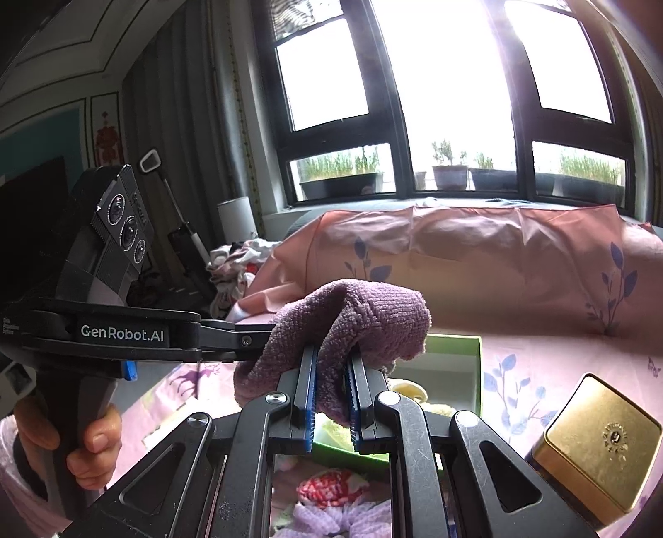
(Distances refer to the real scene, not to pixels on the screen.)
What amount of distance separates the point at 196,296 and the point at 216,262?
53.52 inches

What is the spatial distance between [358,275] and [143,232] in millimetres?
492

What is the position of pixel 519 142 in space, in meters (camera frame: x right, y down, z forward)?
(0.790, -0.587, 0.720)

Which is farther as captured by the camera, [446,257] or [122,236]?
[446,257]

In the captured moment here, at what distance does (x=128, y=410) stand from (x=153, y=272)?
2.041 meters

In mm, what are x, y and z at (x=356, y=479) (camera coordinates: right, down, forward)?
(28, 198, 202)

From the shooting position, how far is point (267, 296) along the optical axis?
614mm

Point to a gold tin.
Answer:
(597, 447)

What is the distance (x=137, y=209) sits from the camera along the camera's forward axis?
0.408 feet

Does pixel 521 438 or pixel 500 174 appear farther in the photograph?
pixel 500 174

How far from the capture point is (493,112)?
2.498 feet

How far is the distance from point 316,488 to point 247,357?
0.186 m

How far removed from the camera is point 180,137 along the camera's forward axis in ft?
4.176

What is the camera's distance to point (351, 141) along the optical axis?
1.096 m

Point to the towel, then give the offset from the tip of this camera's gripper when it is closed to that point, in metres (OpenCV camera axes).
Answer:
[352,319], offset (0.009, -0.021, -0.020)

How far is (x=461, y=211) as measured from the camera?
19.26 inches

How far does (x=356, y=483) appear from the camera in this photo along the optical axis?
197mm

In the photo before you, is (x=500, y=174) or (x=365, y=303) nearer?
(x=365, y=303)

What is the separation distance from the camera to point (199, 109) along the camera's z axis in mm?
1081
